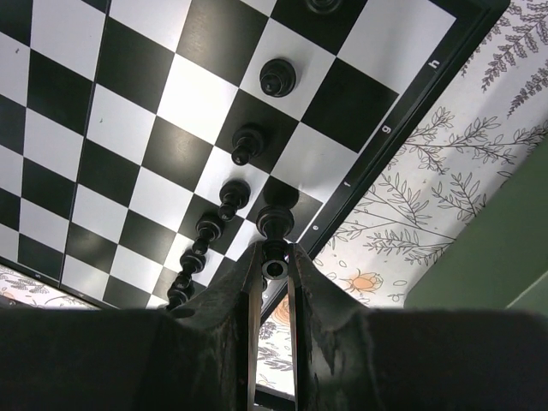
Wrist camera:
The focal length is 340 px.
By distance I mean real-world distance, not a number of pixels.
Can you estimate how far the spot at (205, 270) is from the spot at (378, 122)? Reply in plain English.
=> The spot at (378, 122) and the spot at (205, 270) are 5 in apart.
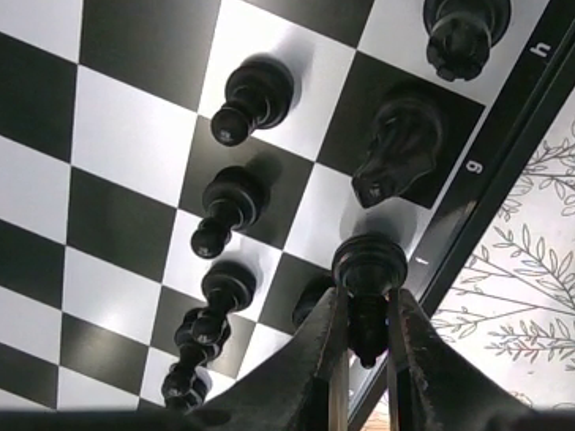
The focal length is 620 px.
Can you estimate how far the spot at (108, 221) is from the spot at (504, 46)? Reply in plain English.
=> The spot at (504, 46) and the spot at (108, 221) are 5 in apart.
